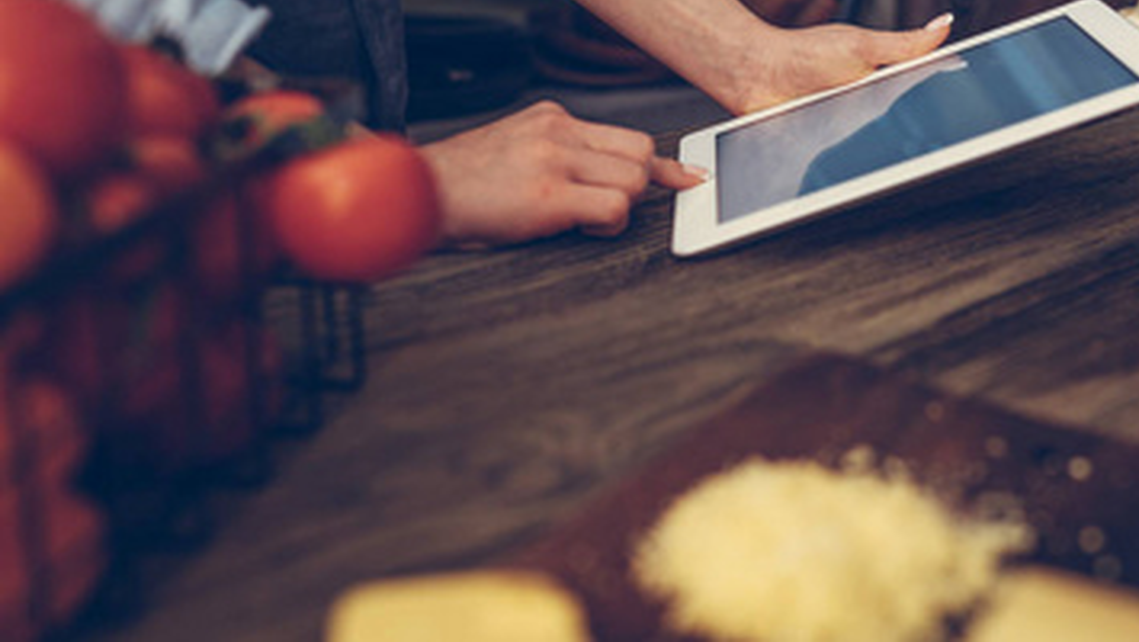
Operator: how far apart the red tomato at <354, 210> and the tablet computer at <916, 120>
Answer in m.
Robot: Straight line: 0.292 m.
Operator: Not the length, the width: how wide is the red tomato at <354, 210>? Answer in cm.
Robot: Around 5.8 cm across.
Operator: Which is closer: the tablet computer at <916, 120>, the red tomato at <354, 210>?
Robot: The red tomato, it seems.
